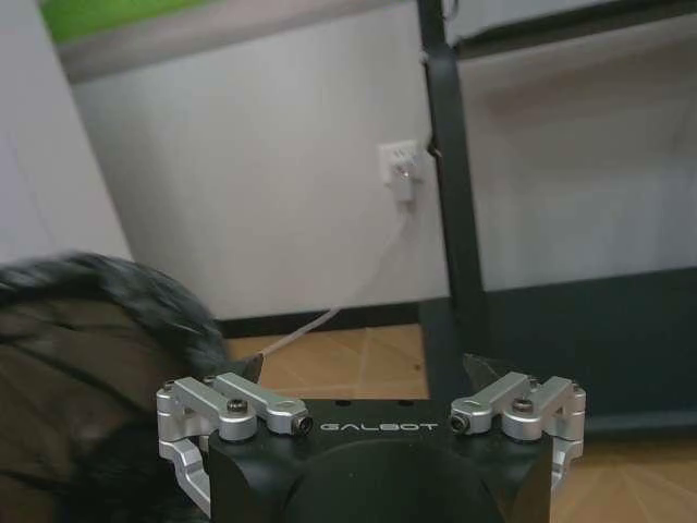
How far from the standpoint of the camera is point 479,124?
0.865 meters

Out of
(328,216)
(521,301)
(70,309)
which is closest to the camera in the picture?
(70,309)

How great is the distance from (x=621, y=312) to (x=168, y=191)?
3.277 ft

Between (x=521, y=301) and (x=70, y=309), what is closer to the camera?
(x=70, y=309)

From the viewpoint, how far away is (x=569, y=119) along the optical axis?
2.742ft

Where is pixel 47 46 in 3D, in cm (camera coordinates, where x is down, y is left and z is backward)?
(-35.0, 47.4, -68.0)

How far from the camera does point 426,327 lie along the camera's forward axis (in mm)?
856

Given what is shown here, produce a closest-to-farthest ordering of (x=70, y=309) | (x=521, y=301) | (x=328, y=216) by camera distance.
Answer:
(x=70, y=309) → (x=521, y=301) → (x=328, y=216)

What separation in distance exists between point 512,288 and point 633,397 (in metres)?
0.411

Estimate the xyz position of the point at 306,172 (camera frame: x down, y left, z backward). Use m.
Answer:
(-0.205, 0.082, -0.957)

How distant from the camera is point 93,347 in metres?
0.298

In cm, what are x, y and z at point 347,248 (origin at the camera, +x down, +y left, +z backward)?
(-3.6, -1.2, -101.0)

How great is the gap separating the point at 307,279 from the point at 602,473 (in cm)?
69.6

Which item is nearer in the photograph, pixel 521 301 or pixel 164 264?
pixel 521 301

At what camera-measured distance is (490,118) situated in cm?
85.7

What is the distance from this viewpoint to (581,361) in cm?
67.6

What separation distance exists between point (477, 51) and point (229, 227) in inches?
26.18

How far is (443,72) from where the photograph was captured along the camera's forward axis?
24.28 inches

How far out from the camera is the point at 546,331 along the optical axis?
2.508ft

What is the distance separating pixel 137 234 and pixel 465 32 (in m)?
0.883

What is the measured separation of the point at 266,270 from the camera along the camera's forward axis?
106.5 centimetres

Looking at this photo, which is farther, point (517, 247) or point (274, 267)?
point (274, 267)

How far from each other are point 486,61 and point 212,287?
0.814m
